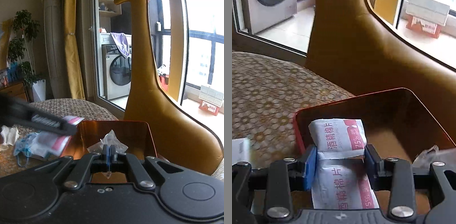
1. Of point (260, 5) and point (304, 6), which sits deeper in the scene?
point (304, 6)
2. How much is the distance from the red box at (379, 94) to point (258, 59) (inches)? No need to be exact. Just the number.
12
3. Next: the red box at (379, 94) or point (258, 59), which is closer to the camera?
red box at (379, 94)
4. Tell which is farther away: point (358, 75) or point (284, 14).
point (284, 14)
